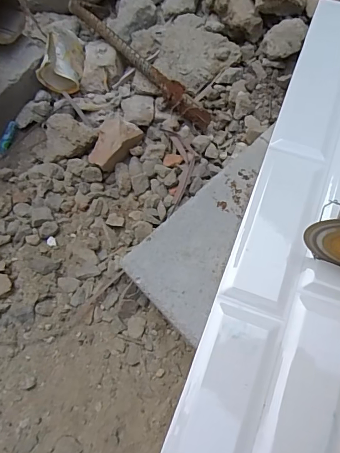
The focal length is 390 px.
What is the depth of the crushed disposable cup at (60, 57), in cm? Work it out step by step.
Edges: (60, 28), (60, 93)
Real size ≈ 9.8 cm
Size in the image = 93 − 28 = 65 px
Distance = focal length × real size / size in the image = 390 × 9.8 / 65 = 58.8 cm
